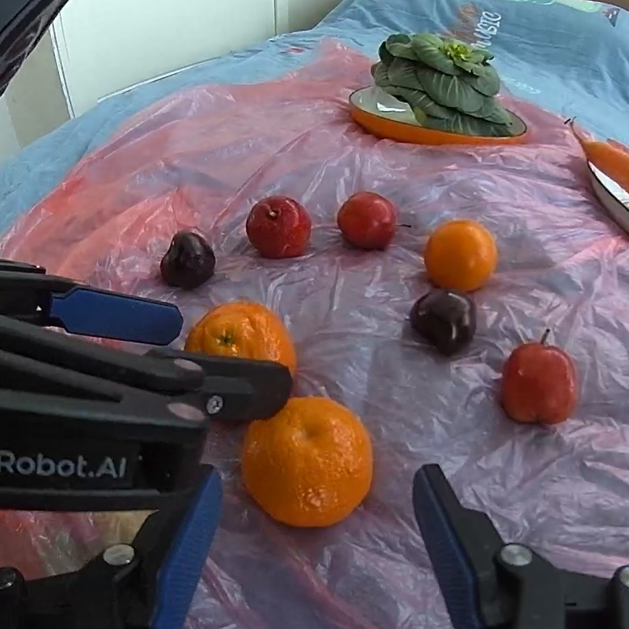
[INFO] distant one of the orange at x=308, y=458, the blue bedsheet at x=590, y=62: The blue bedsheet.
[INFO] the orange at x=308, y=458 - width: 4 cm.
